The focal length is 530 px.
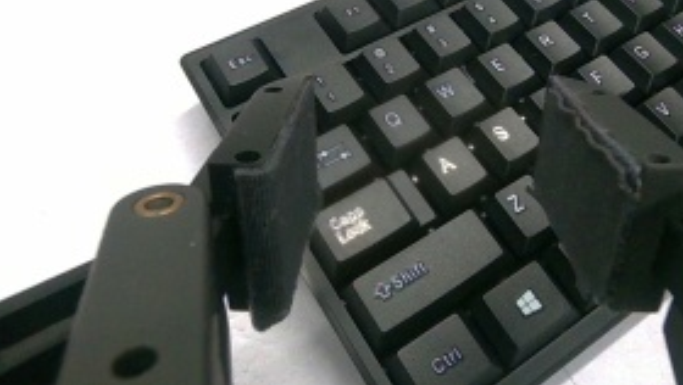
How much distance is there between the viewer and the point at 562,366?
12.0 cm

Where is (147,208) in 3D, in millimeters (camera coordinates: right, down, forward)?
(-28, 2, 79)

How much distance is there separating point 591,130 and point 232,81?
9.9 cm

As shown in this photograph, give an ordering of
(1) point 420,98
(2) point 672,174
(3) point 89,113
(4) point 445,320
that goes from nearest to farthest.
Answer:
(2) point 672,174
(4) point 445,320
(1) point 420,98
(3) point 89,113

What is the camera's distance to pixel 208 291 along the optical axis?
0.210 feet

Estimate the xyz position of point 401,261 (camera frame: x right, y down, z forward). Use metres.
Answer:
(0.014, 0.016, 0.126)

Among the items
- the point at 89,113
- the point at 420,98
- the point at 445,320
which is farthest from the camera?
the point at 89,113

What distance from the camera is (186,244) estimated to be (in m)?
0.070

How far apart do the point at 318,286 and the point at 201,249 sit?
0.062 metres

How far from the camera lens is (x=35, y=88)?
176 millimetres

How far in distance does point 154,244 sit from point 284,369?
74mm

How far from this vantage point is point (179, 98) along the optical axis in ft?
0.568

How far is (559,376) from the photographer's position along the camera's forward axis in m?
0.131

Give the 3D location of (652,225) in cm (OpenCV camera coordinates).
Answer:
(4.5, 0.5, 7.3)

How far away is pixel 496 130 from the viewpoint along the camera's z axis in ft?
0.462

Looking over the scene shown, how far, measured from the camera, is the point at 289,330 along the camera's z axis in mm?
139

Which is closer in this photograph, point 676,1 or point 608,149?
point 608,149

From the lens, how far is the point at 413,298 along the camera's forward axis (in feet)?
0.402

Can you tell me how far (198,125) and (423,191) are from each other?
2.96 inches

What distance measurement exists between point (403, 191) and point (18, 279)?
104 mm

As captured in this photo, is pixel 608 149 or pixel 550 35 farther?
pixel 550 35

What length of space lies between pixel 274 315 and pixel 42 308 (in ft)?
0.104
